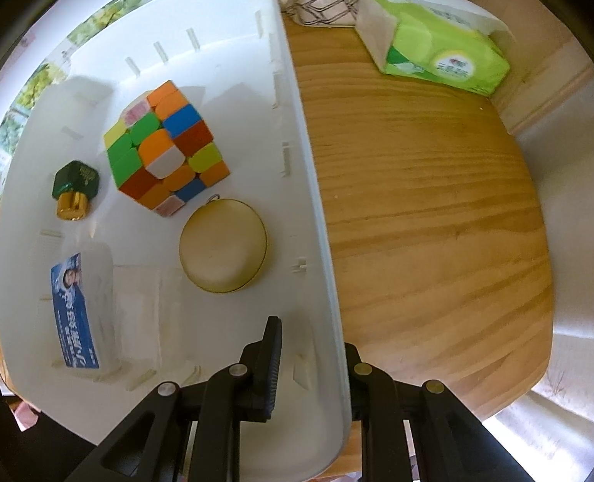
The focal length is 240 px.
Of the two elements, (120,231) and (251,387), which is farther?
(120,231)

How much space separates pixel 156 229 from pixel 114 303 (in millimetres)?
65

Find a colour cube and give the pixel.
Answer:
(164, 145)

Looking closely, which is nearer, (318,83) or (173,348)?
(173,348)

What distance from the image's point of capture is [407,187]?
0.162m

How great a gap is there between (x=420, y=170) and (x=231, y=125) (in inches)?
5.73

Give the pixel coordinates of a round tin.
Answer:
[223,245]

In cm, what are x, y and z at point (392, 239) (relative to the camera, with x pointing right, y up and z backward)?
(6.6, 0.2, -15.6)

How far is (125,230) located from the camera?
14.1cm

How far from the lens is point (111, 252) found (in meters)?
0.138

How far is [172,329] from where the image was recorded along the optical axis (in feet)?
0.421

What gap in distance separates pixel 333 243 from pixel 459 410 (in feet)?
0.413

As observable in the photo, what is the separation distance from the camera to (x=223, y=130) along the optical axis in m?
0.153

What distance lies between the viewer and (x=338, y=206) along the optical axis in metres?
0.163

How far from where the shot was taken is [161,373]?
122mm

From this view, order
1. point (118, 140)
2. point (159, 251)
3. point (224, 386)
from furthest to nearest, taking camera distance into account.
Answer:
point (159, 251)
point (118, 140)
point (224, 386)

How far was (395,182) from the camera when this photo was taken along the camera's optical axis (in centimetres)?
16.3

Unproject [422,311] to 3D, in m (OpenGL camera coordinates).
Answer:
(0.089, -0.048, -0.147)

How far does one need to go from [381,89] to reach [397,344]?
0.215 m
